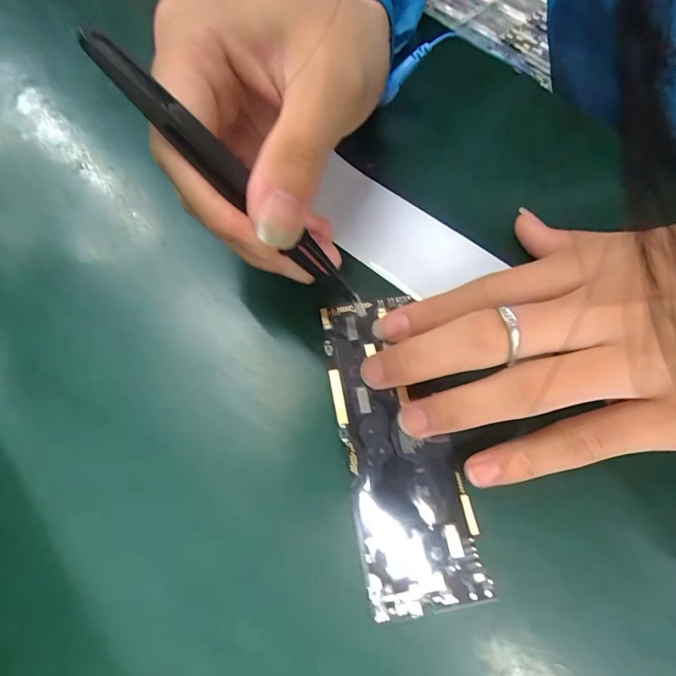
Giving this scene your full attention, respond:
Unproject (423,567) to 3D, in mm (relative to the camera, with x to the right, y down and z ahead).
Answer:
(31, 84, 140)

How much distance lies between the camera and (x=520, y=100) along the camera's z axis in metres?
0.262

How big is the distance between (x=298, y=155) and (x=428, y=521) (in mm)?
140

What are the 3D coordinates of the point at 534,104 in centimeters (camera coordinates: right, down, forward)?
(13.7, -16.3, 26.5)

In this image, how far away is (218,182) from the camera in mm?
127

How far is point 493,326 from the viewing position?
130 mm

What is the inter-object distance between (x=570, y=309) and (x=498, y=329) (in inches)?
1.05

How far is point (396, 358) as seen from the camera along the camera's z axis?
14.9 cm

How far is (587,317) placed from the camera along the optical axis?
0.422 feet

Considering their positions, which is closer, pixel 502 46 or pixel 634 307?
pixel 634 307

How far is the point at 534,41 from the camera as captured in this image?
22.59 inches

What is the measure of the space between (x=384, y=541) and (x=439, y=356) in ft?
0.240

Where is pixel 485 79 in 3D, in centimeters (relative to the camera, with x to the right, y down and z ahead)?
(9.5, -16.6, 24.4)

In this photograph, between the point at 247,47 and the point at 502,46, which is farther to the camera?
the point at 502,46

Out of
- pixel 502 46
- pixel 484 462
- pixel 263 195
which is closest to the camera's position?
pixel 263 195

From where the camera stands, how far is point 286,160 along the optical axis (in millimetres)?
123

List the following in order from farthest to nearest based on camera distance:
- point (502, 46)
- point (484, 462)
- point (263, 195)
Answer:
1. point (502, 46)
2. point (484, 462)
3. point (263, 195)

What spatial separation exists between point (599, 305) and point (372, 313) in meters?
0.088

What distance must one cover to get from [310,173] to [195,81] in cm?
4.8

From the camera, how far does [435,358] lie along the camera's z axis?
139 millimetres

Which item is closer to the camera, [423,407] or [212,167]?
[212,167]
